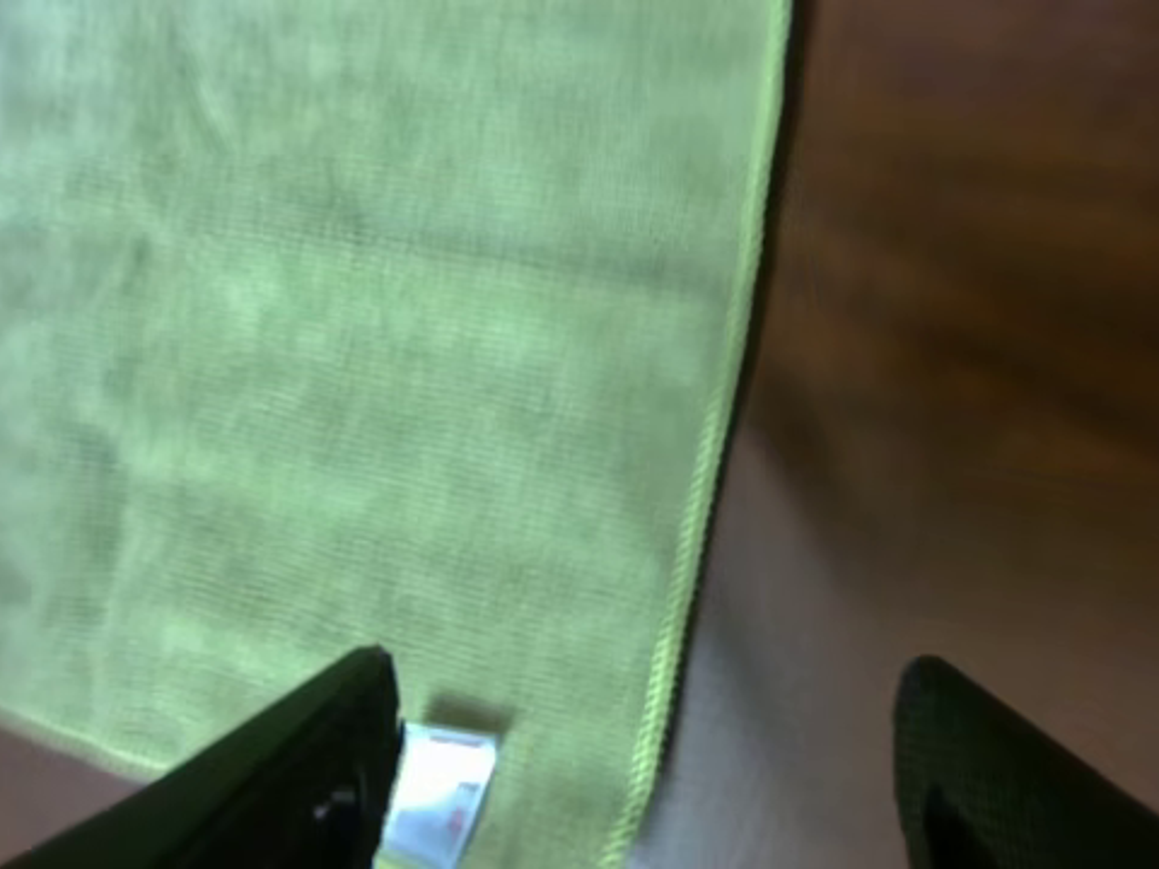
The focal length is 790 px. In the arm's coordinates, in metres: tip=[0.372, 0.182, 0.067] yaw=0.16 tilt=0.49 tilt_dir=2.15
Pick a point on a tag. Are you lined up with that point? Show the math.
Tag: at (447, 756)
Going straight down, the gripper lands at: (719, 599)
Offset right in the image ≈ -0.063 m
Offset up in the image ≈ -0.040 m
Image right, in the arm's axes = (cos(yaw), sin(yaw)) = (cos(0.16), sin(0.16)) = (0.987, 0.159)
Image up, in the arm's axes = (-sin(yaw), cos(yaw)) = (-0.159, 0.987)
Move = offset right × image right + offset up × image up = -0.063 × (0.987, 0.159) + (-0.040) × (-0.159, 0.987) = (-0.056, -0.049) m
Goal = tip + move = (0.372, 0.182) + (-0.056, -0.049) = (0.316, 0.133) m
Distance to move = √((-0.056)² + (-0.049)²) = 0.074 m
Lined up (within 0.02 m)? 0.074 ≥ 0.02, so no
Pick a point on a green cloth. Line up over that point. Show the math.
Green cloth: at (319, 249)
Going straight down, the gripper lands at: (719, 599)
Offset right in the image ≈ -0.097 m
Offset up in the image ≈ 0.079 m
Image right, in the arm's axes = (cos(yaw), sin(yaw)) = (cos(0.16), sin(0.16)) = (0.987, 0.159)
Image up, in the arm's axes = (-sin(yaw), cos(yaw)) = (-0.159, 0.987)
Move = offset right × image right + offset up × image up = -0.097 × (0.987, 0.159) + 0.079 × (-0.159, 0.987) = (-0.108, 0.063) m
Goal = tip + move = (0.372, 0.182) + (-0.108, 0.063) = (0.264, 0.245) m
Distance to move = √((-0.108)² + 0.063²) = 0.125 m
Lined up before the move (within 0.02 m)? 0.125 ≥ 0.02, so no
